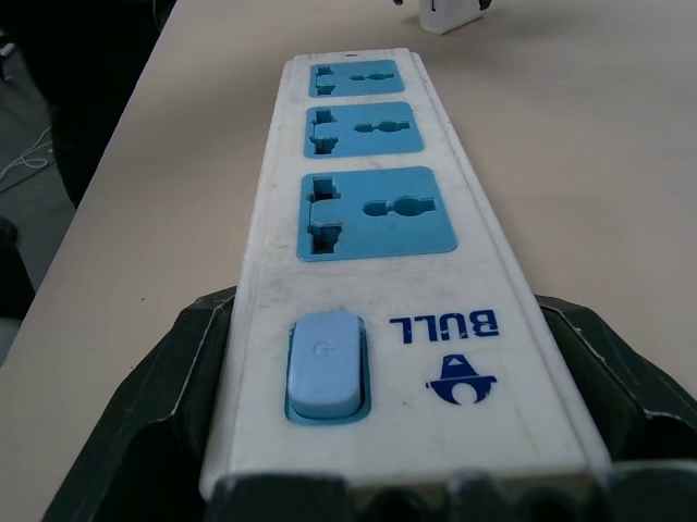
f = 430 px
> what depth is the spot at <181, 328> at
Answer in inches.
about 2.8in
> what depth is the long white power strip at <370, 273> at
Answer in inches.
about 3.2in
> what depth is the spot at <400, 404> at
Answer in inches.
about 2.5in
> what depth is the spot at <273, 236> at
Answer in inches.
about 3.6in
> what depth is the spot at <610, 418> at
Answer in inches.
about 2.5in
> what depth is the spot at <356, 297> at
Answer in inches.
about 3.0in
